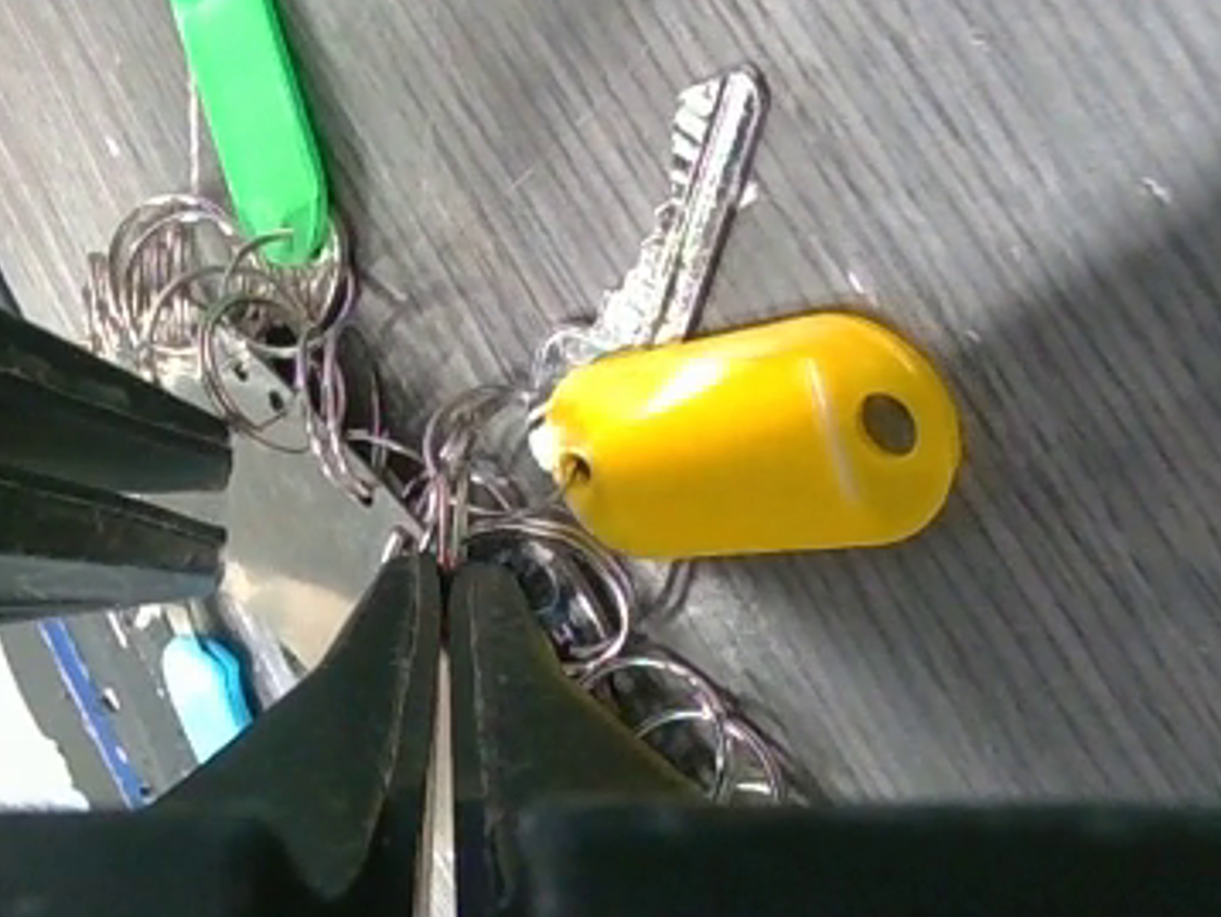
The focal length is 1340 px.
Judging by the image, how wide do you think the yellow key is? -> about 2.2 centimetres
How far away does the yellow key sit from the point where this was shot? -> about 11.8 centimetres
